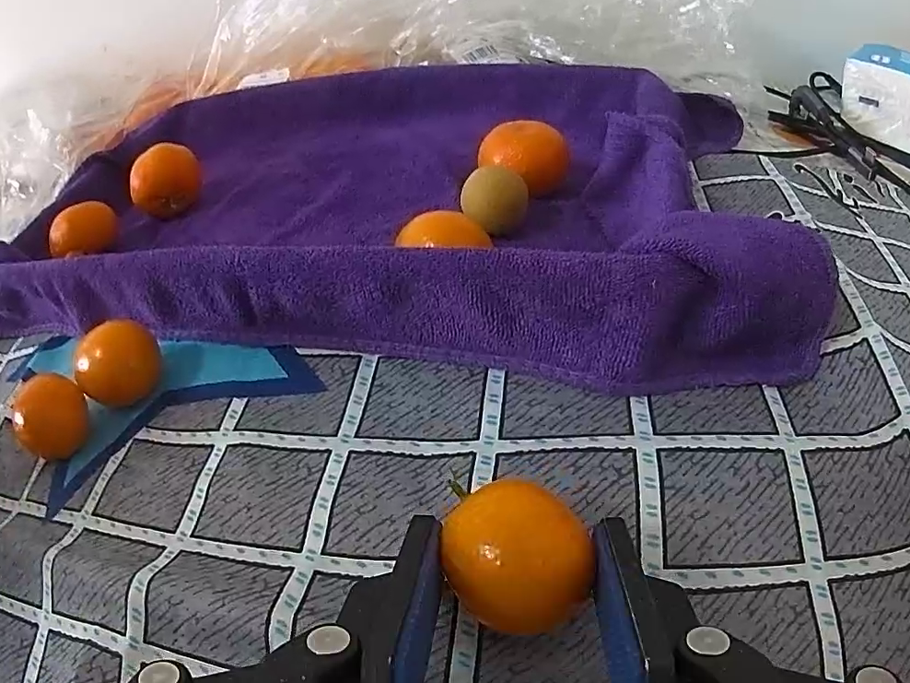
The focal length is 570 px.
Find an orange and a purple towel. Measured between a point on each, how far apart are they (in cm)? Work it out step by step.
Orange: at (519, 557), depth ≈ 9.9 cm
Purple towel: at (360, 194), depth ≈ 25.1 cm
Gap in the image plane ≈ 14.3 cm
Depth gap = 25.1 - 9.9 = 15.2 cm
Total distance = √(gap in the image plane² + depth gap²) = √(14.3² + 15.2²) = 20.9 cm
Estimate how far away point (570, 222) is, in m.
0.224
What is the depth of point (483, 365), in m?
0.175
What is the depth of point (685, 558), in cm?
12.8
